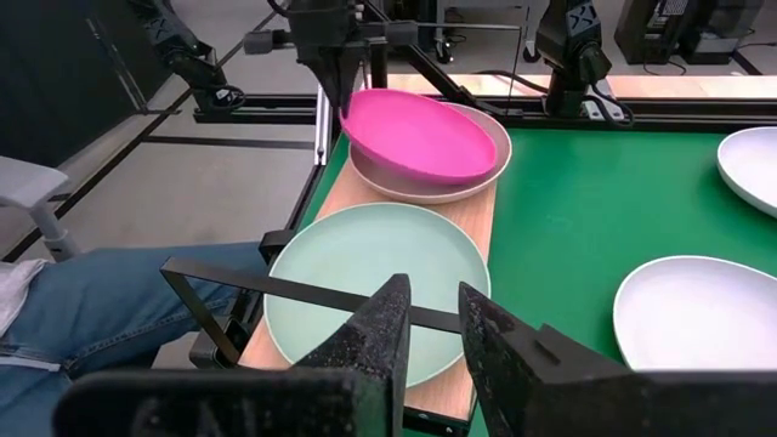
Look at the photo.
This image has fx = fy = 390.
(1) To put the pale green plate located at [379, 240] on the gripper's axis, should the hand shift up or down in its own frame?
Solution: down
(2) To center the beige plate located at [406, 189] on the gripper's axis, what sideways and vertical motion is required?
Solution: right by 0.2in; down by 2.7in
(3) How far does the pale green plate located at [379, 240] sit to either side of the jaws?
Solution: left by 0.9in
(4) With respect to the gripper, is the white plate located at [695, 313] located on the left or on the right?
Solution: right
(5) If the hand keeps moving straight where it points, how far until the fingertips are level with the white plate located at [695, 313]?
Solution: around 8.6in
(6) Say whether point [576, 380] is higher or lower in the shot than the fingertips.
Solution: lower
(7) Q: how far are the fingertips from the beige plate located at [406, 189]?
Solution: around 13.5in
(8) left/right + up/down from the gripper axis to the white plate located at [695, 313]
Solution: right by 10.9in; down by 6.1in
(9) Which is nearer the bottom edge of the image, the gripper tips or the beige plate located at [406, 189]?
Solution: the gripper tips
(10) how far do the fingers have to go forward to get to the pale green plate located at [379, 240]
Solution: around 10.9in
